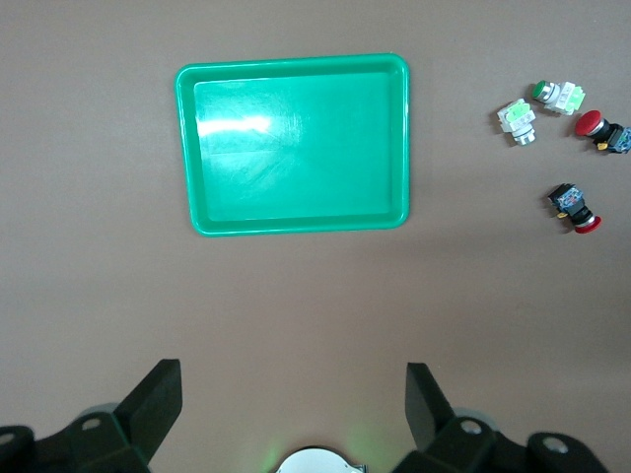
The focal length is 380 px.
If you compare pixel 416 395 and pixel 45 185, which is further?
pixel 45 185

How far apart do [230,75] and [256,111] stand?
0.06m

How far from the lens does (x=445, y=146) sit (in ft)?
1.93

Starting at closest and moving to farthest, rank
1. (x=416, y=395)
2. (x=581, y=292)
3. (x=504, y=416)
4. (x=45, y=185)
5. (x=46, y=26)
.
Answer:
1. (x=416, y=395)
2. (x=46, y=26)
3. (x=45, y=185)
4. (x=581, y=292)
5. (x=504, y=416)

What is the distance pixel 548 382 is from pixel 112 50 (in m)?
0.91

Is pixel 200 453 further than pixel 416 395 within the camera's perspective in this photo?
Yes

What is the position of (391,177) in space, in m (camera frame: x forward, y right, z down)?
(0.600, 0.115, -0.099)

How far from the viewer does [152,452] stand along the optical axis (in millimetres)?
125

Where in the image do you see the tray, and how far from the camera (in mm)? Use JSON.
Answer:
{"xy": [297, 143], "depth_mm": 587}

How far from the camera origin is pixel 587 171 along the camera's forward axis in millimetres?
599

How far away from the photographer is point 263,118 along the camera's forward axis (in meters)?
0.58

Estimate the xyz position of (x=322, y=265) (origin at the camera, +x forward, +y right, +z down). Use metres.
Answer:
(0.633, 0.007, 0.041)

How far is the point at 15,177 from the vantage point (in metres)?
0.60

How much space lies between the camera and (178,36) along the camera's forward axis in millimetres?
551

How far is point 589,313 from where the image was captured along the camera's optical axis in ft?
2.15

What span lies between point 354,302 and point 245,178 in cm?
27.2

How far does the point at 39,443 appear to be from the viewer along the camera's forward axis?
0.340ft

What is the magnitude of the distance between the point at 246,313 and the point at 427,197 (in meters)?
0.36
